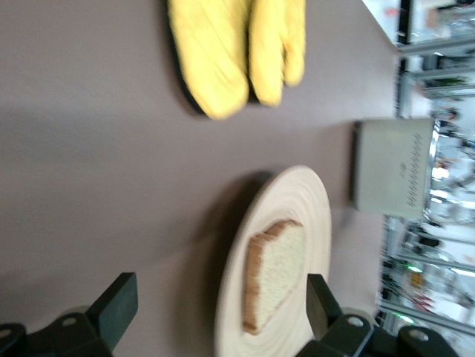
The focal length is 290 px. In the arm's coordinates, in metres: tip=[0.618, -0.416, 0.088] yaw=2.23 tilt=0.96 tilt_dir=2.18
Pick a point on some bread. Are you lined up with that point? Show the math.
Bread: at (276, 252)
Going straight down, the gripper lands at: (124, 256)
Error right in the image ≈ 0.167 m
Error up in the image ≈ -0.044 m
Image right, in the arm's axes = (cos(yaw), sin(yaw)) = (cos(2.23), sin(2.23)) = (-0.612, 0.790)
Image up, in the arm's axes = (-sin(yaw), cos(yaw)) = (-0.790, -0.612)
Move = error right * image right + error up * image up = 0.167 * (-0.612, 0.790) + (-0.044) * (-0.790, -0.612) = (-0.067, 0.159) m
Goal = tip + move = (0.618, -0.416) + (-0.067, 0.159) = (0.551, -0.257) m
Distance to move = sqrt((-0.067)^2 + 0.159^2) = 0.173 m
Lined up (within 0.02 m)? 0.173 >= 0.02, so no
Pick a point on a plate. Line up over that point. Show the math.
Plate: at (294, 195)
Going straight down, the gripper lands at: (124, 256)
Error right in the image ≈ 0.236 m
Error up in the image ≈ 0.012 m
Image right, in the arm's axes = (cos(yaw), sin(yaw)) = (cos(2.23), sin(2.23)) = (-0.612, 0.790)
Image up, in the arm's axes = (-sin(yaw), cos(yaw)) = (-0.790, -0.612)
Move = error right * image right + error up * image up = 0.236 * (-0.612, 0.790) + 0.012 * (-0.790, -0.612) = (-0.154, 0.179) m
Goal = tip + move = (0.618, -0.416) + (-0.154, 0.179) = (0.464, -0.237) m
Distance to move = sqrt((-0.154)^2 + 0.179^2) = 0.236 m
Lined up already (within 0.02 m)? 0.236 >= 0.02, so no
